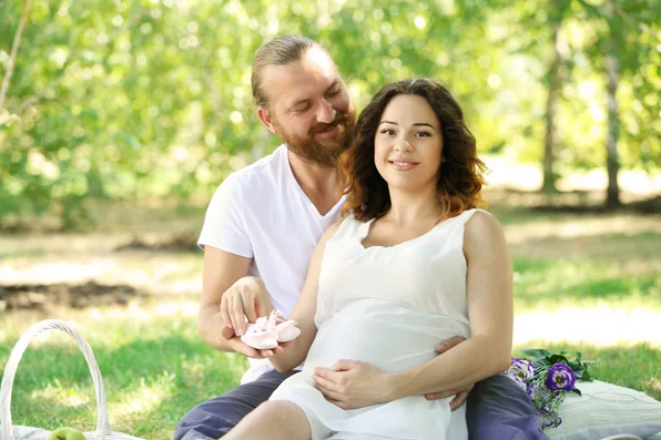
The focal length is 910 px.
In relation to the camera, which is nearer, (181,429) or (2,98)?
(181,429)

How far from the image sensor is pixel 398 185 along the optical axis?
3012 millimetres

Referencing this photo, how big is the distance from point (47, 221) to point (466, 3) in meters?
6.84

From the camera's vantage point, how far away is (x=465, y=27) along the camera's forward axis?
9.31m

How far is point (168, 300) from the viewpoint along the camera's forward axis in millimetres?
7006

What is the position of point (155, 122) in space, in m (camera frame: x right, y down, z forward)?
(-1.84, -1.03, 9.56)

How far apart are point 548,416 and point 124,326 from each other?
3575 mm

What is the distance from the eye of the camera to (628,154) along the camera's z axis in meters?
12.3

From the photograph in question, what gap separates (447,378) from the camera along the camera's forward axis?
271 cm

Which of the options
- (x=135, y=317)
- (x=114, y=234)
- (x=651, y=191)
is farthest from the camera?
(x=651, y=191)

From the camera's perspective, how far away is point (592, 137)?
12.7 m

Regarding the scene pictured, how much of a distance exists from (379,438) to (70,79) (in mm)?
6308

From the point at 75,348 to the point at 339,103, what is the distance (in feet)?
9.56

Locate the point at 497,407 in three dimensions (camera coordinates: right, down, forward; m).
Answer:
(0.52, 0.58, 2.81)

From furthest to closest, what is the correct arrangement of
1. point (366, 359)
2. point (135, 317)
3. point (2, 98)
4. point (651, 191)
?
point (651, 191), point (135, 317), point (2, 98), point (366, 359)

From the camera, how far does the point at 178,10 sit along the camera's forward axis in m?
8.46

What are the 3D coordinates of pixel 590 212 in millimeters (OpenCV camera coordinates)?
(3407, -102, 11910)

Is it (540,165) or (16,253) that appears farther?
(540,165)

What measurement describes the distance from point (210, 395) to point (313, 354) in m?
1.71

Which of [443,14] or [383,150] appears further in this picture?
[443,14]

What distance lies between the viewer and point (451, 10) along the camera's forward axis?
31.2ft

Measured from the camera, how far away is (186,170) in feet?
30.7

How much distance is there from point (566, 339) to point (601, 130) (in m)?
7.55
